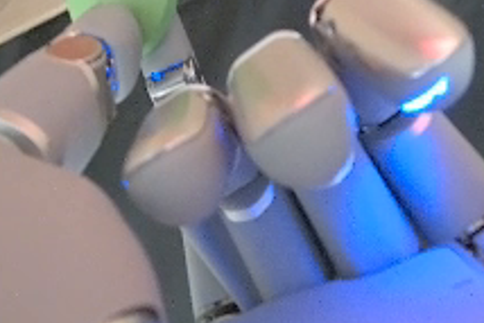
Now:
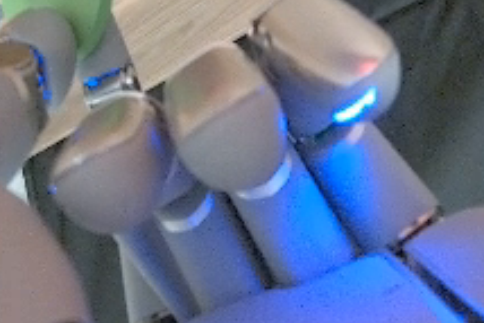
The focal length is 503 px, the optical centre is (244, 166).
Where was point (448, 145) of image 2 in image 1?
hidden
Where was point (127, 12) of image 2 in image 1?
out of view
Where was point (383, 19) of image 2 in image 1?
out of view
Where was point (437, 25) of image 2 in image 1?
out of view
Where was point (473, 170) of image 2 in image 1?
hidden
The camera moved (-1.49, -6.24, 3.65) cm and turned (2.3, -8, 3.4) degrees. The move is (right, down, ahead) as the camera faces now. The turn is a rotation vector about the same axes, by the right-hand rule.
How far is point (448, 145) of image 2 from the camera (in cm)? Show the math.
Match in image 1: hidden, so can't triangulate
Depth ≈ 46.9 cm
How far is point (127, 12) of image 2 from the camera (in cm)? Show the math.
Match in image 1: out of view, so can't triangulate
Depth ≈ 41.7 cm
